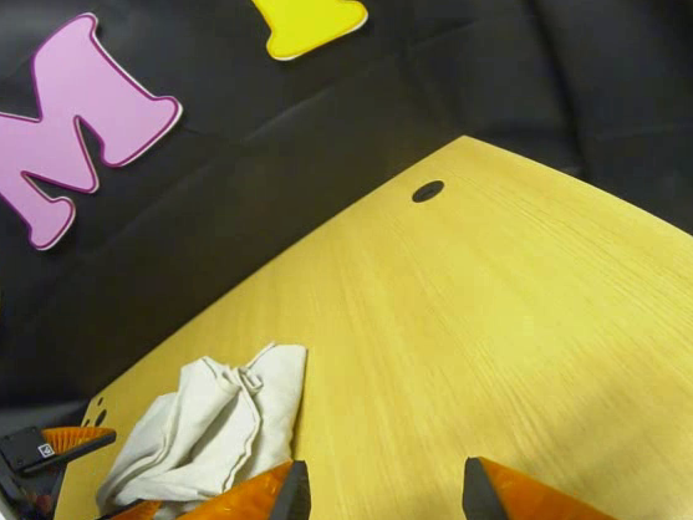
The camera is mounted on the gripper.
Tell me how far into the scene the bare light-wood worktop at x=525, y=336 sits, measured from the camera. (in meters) ~0.293 m
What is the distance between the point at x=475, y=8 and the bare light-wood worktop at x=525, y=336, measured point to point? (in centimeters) ~65.3 cm
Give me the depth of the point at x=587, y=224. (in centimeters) ~34.2 cm
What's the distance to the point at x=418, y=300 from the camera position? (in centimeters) ~41.8 cm
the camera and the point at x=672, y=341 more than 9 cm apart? yep
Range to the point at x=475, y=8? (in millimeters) ~557 mm
